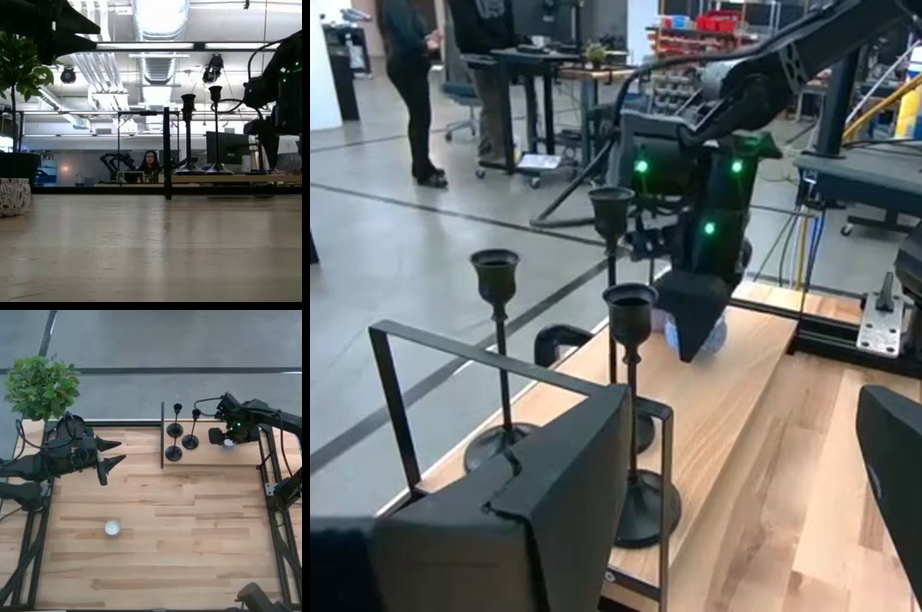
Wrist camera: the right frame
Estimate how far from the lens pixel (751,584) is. Somewhere near 496 millimetres.
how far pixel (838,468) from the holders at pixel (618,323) Roughly 403 millimetres in a straight line.
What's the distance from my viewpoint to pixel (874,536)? 535 millimetres.
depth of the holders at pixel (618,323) 393 millimetres from the camera.
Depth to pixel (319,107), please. Looks like 4803 millimetres.
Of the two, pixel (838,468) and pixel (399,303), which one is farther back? Farther: pixel (399,303)
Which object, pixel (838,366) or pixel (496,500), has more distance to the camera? Pixel (838,366) is deeper.
